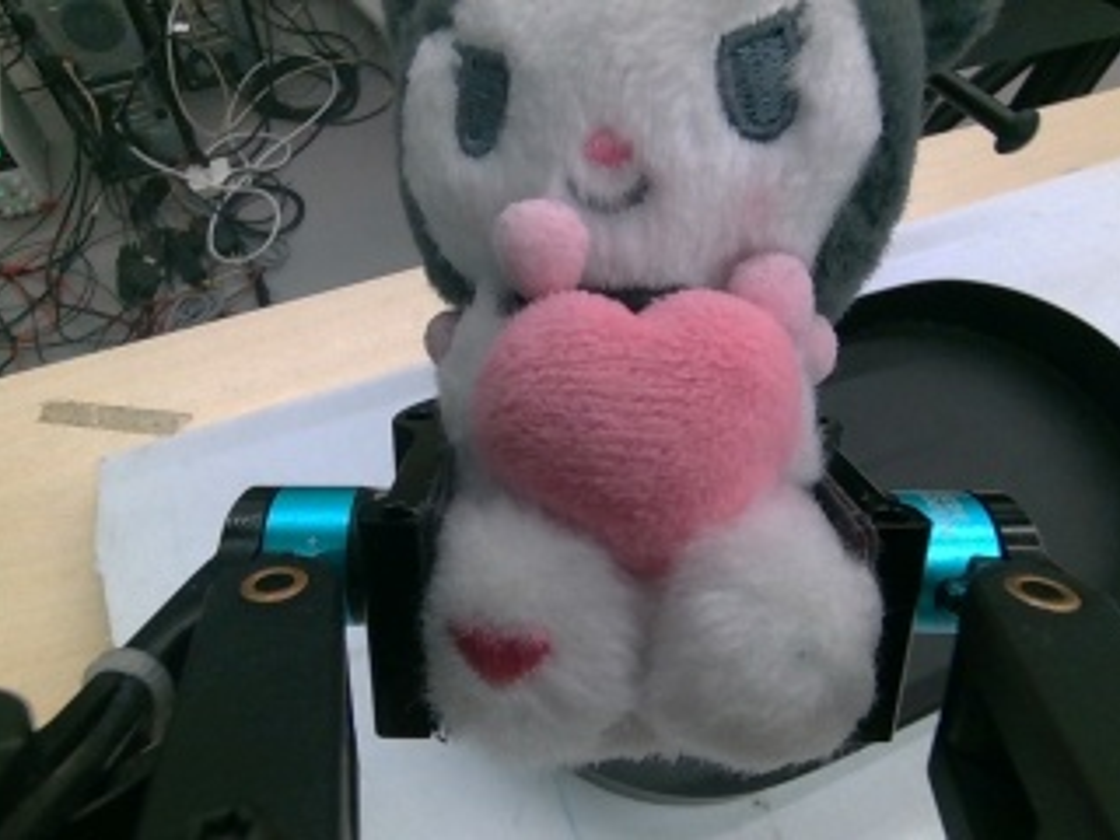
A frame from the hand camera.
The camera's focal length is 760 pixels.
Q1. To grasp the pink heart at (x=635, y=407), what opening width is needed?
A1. It measures about 2.2 centimetres.

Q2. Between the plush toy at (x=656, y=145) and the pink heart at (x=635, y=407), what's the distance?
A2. The distance is about 2.2 centimetres.

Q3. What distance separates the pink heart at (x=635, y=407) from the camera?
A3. 5.2 centimetres or so.

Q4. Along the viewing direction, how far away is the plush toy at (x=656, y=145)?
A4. About 5.9 centimetres from the camera.

